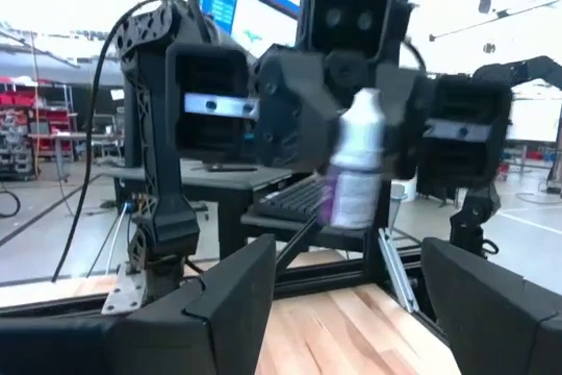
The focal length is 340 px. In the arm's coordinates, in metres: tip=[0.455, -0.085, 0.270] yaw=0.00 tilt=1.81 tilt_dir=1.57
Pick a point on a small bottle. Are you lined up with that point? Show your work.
Small bottle: at (355, 156)
Going straight down, the gripper lands at: (350, 249)
Offset right in the image ~ 0.001 m
Offset up in the image ~ 0.004 m
Image right, in the arm's axes = (cos(yaw), sin(yaw)) = (cos(0.00), sin(0.00)) = (1.000, 0.000)
Image up, in the arm's axes = (-sin(yaw), cos(yaw)) = (0.000, 1.000)
Move = offset right * image right + offset up * image up = 0.001 * (1.000, 0.000) + 0.004 * (0.000, 1.000) = (0.001, 0.004) m
Goal = tip + move = (0.455, -0.085) + (0.001, 0.004) = (0.456, -0.081) m
Distance to move = sqrt(0.001**2 + 0.004**2) = 0.004 m
Lined up (within 0.02 m)? 0.004 < 0.02, so yes
